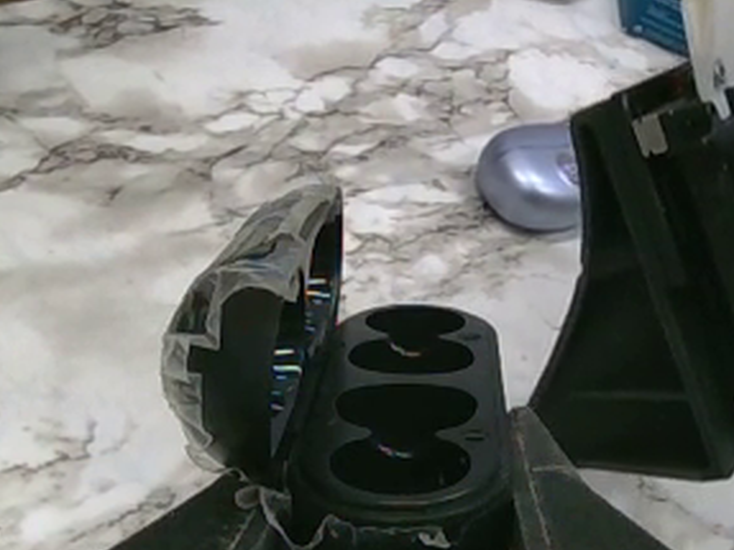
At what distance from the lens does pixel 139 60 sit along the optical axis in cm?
40.2

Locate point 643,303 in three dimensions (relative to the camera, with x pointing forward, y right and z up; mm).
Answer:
(260, 73, -7)

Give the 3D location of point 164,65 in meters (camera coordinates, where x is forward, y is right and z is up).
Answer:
(0.407, -0.079, 0.083)

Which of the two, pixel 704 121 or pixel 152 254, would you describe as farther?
pixel 152 254

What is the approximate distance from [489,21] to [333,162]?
0.509 ft

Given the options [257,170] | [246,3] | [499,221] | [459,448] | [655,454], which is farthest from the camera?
[246,3]

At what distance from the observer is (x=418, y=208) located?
40.3 cm

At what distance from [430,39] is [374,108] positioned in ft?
0.225

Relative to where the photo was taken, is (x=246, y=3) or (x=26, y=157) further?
(x=246, y=3)

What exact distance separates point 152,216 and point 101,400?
0.077 meters

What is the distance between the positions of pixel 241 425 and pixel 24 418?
0.687ft

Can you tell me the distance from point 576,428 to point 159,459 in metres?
0.122

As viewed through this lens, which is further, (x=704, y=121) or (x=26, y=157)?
(x=26, y=157)

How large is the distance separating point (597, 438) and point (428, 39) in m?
0.257

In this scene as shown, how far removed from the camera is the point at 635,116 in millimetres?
234

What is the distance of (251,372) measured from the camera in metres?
0.099

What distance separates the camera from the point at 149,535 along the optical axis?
0.316 feet

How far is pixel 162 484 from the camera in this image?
292mm

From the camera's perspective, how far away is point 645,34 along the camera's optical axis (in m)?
0.551

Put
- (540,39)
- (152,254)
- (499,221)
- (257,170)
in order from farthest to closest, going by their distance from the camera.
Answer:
(540,39) > (499,221) > (257,170) > (152,254)

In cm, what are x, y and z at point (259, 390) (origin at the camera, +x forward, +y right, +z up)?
(10.0, -1.0, -1.1)

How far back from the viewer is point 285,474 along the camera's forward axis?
4.41 inches

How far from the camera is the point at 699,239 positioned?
23.8 cm
